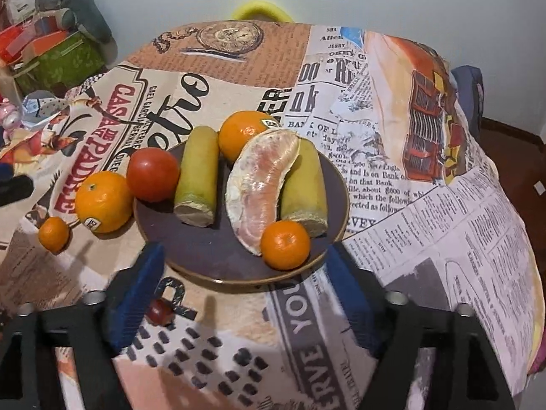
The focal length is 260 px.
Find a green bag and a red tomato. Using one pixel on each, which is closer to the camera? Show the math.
Green bag: pixel (58, 62), depth ≈ 103.7 cm
Red tomato: pixel (152, 175), depth ≈ 20.2 cm
Compare the depths: 20.2 < 103.7
Closer: red tomato
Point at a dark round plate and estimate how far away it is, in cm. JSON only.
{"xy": [209, 259], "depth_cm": 18.9}
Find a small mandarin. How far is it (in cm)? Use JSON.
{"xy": [53, 234], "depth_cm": 21.1}
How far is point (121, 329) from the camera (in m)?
0.063
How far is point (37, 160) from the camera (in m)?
0.282
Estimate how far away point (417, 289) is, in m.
0.163
